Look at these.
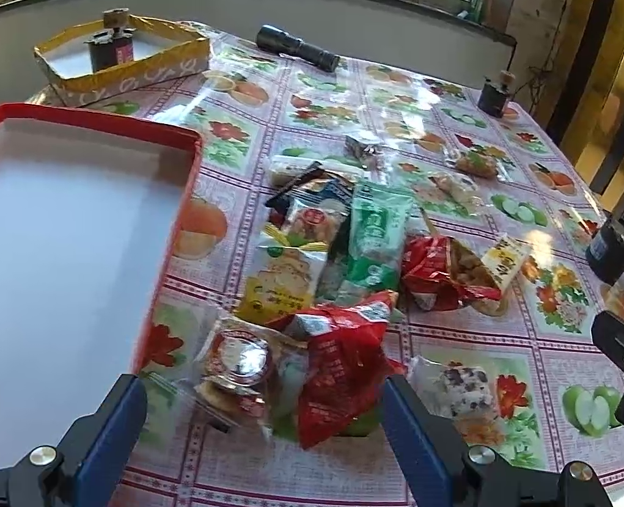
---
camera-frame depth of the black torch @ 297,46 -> About 59.5cm.
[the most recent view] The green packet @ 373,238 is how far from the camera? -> About 26.4cm.
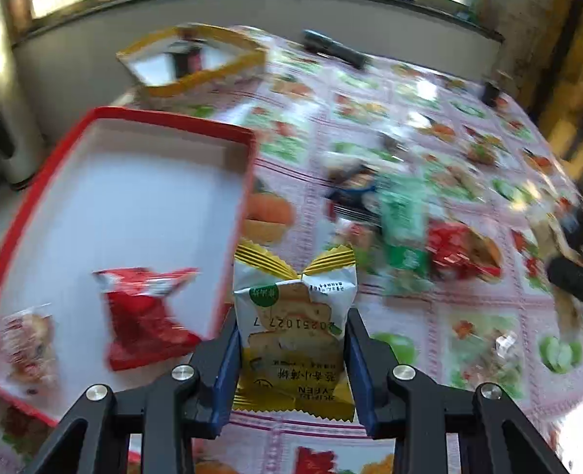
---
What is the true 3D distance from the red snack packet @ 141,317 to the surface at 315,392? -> About 11.0cm.
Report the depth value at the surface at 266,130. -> About 34.6cm.
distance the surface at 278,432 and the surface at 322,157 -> About 29.2cm.
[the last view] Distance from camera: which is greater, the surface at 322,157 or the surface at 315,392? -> The surface at 322,157.
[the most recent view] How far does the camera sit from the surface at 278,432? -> About 17.8cm.
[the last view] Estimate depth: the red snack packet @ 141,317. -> About 15.4cm.
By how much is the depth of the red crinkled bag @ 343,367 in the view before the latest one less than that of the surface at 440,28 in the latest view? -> 80.3cm.
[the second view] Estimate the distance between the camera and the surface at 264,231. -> About 26.9cm.
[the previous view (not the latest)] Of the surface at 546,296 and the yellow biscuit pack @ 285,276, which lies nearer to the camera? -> The yellow biscuit pack @ 285,276.
